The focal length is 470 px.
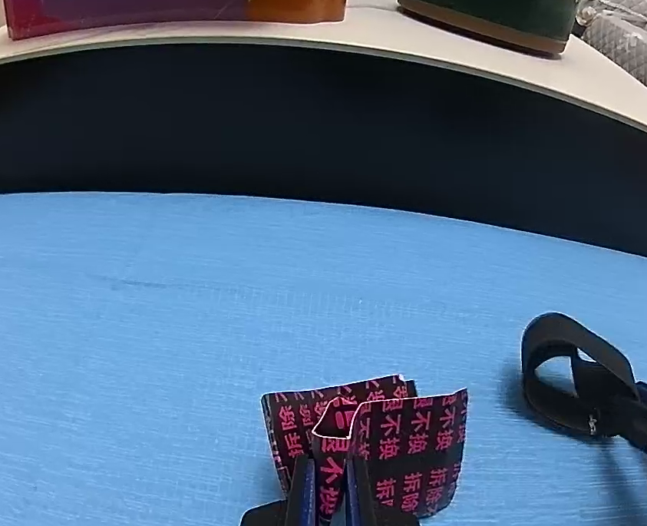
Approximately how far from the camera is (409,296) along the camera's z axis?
0.789 feet

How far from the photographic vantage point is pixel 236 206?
284 mm

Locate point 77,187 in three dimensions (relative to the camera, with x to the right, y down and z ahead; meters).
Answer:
(-0.170, -0.059, 0.298)

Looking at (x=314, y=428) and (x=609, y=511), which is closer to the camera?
(x=314, y=428)

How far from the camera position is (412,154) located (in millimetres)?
278

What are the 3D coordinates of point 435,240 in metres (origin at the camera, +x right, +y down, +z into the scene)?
(0.066, -0.014, 0.278)

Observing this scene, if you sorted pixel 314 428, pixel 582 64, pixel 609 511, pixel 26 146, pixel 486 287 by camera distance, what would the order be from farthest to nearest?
pixel 582 64, pixel 26 146, pixel 486 287, pixel 609 511, pixel 314 428

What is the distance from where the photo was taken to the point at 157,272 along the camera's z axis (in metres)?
0.235

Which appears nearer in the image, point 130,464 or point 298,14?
point 130,464

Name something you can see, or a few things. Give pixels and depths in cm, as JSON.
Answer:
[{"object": "folded pink-printed wrapper", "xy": [378, 443], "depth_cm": 13.4}, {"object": "blue mat", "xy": [64, 389], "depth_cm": 17.8}]

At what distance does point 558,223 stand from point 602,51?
1.330 m

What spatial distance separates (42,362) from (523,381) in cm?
21.9

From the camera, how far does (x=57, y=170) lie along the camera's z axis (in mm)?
289

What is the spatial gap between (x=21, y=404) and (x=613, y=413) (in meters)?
0.260

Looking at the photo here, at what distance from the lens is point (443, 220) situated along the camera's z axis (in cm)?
29.5

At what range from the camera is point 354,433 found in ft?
0.398

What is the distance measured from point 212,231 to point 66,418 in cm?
13.2

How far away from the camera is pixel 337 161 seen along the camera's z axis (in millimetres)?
285
